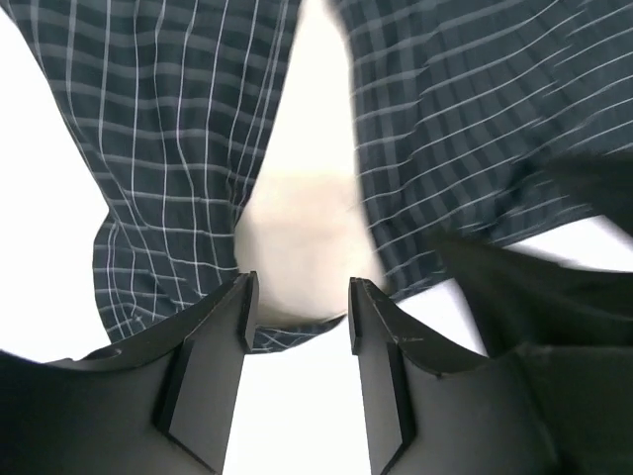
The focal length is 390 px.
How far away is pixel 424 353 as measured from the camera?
7.6cm

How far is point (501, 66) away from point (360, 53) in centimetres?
10.6

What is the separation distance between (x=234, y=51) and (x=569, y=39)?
0.235m

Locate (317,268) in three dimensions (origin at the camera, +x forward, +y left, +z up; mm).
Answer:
(258, -1, -18)

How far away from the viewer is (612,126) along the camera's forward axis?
27.7 cm

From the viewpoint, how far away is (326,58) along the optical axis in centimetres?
24.5

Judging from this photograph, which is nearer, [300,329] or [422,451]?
[422,451]

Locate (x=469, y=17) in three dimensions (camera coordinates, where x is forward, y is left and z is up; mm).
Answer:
(262, -104, 152)

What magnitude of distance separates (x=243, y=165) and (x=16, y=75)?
181 mm

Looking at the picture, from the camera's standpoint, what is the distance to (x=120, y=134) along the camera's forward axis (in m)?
0.228

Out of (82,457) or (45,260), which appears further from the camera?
(45,260)

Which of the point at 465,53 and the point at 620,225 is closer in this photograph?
the point at 620,225

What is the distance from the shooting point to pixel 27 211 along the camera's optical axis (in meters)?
0.276

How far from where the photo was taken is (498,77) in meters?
0.271

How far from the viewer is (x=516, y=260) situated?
14.1 cm

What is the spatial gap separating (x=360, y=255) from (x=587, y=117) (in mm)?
194

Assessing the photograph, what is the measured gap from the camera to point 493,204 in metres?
0.273

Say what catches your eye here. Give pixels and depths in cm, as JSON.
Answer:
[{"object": "pillow", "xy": [307, 227], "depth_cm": 25.5}, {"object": "pillowcase", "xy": [179, 148], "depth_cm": 22.8}]
